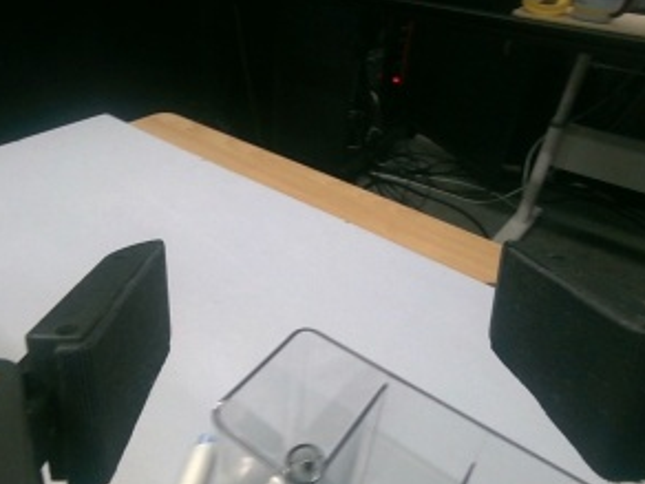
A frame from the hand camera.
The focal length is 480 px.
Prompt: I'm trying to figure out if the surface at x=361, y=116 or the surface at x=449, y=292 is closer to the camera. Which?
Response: surface at x=449, y=292

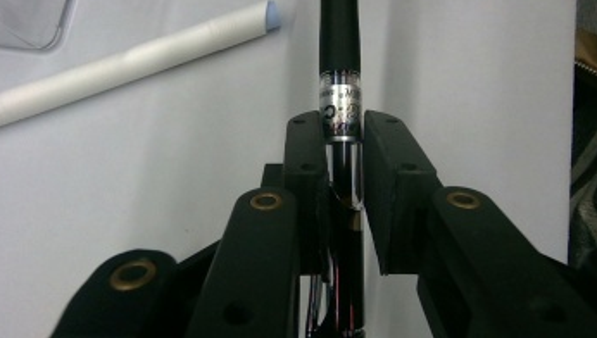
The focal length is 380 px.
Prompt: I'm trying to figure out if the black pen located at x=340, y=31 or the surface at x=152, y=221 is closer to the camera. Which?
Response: black pen located at x=340, y=31

